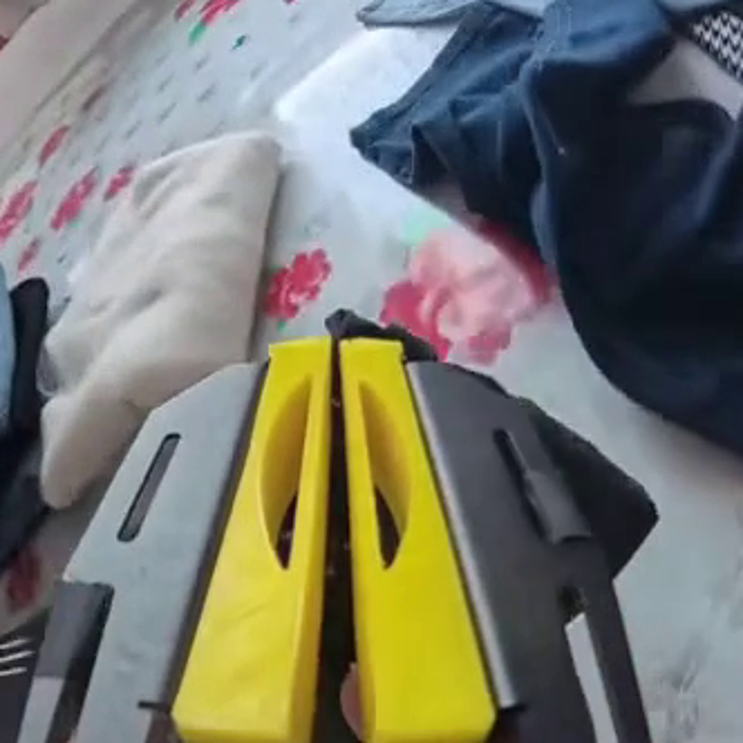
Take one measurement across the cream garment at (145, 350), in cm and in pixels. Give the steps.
Physical size ≈ 43.8 cm
Endpoints: (82, 495), (240, 134)
Size in pixels = sqrt((240 - 82)^2 + (495 - 134)^2) = 394 px
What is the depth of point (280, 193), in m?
0.723
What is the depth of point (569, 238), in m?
0.340
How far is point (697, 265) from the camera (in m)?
0.307
